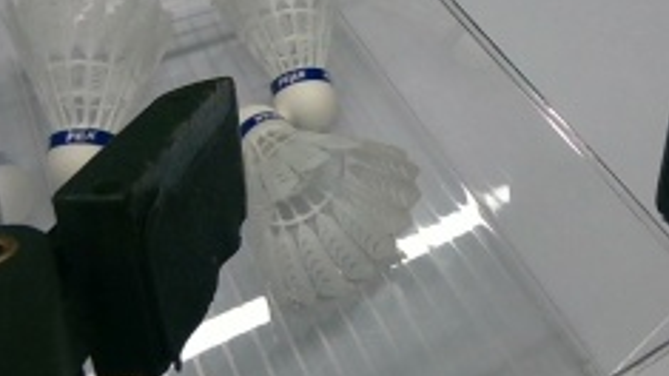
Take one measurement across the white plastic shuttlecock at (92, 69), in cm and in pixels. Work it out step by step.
True size ≈ 5.0 cm
Edges: (34, 86), (162, 50)
Size in the image = √((162 − 34)² + (86 − 50)²) = 133 px
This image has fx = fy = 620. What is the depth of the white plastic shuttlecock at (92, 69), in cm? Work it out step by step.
Distance = focal length × true size / size in the image = 620 × 5.0 / 133 = 23.3 cm
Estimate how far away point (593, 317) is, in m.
0.233
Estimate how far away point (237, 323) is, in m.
0.218
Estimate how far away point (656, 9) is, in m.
0.354
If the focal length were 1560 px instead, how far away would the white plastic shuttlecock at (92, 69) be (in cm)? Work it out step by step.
Distance = focal length × true size / size in the image = 1560 × 5.0 / 133 = 58.6 cm
